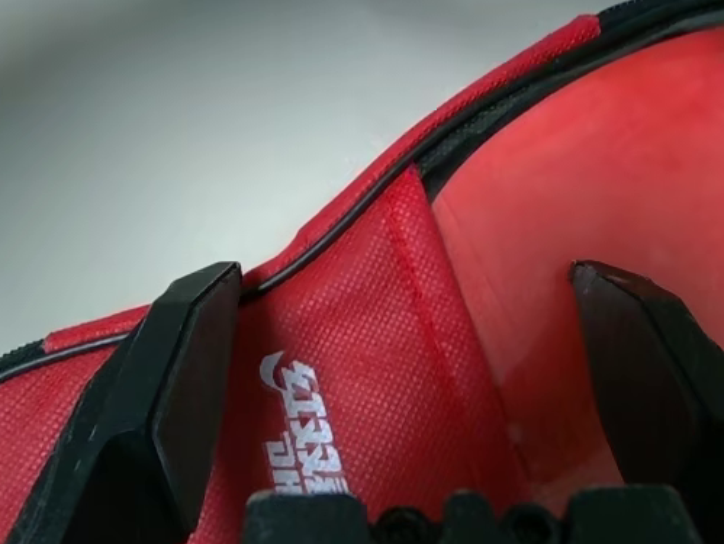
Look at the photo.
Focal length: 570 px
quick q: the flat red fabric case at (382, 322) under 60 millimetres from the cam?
nope

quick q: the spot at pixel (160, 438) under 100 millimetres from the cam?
yep

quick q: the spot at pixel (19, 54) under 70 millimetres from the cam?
nope

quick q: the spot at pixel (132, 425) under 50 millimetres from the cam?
nope

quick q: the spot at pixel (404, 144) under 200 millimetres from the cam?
yep

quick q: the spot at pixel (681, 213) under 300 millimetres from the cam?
yep

